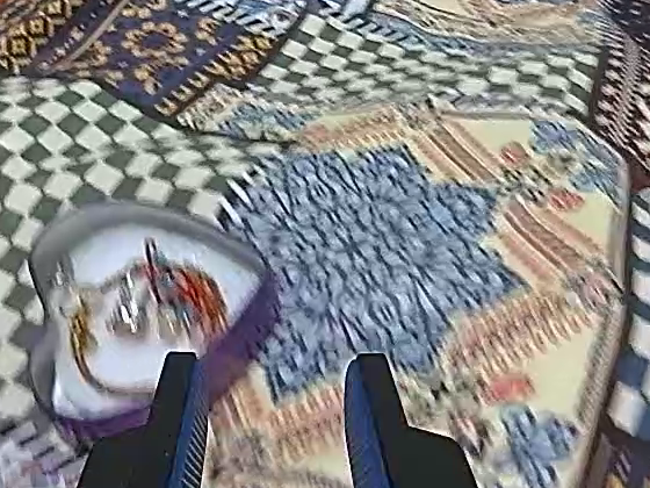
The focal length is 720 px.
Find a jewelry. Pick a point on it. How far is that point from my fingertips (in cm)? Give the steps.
Where the fingertips would meet: at (269, 399), depth ≈ 12.9 cm
Jewelry: at (161, 300), depth ≈ 27.5 cm
Forward = object depth - fingertip depth = 27.5 - 12.9 = 14.6 cm
Right of the fingertips ≈ -4.1 cm
Down from the fingertips ≈ 0.2 cm
Straight-line distance = sqrt(forward^2 + right^2 + down^2) = sqrt(14.6^2 + (-4.1)^2 + 0.2^2) = 15.2 cm
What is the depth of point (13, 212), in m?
0.336
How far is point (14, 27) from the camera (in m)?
0.446
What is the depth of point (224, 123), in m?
0.403
